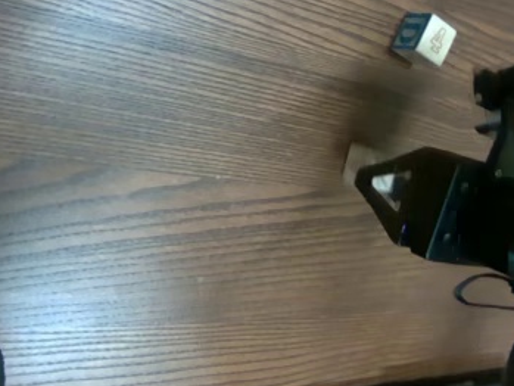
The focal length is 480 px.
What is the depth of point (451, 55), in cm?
40.9
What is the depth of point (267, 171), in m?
0.369
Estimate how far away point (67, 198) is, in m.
0.313
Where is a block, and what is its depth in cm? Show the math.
Position in the image: (426, 36)
Edges: (400, 26), (448, 51)
Apparent span = sqrt((448 - 400)^2 + (51 - 26)^2) = 54 px
True span ≈ 4.2 cm
Depth = focal length * true span / apparent span = 480 * 4.2 / 54 = 37.3 cm
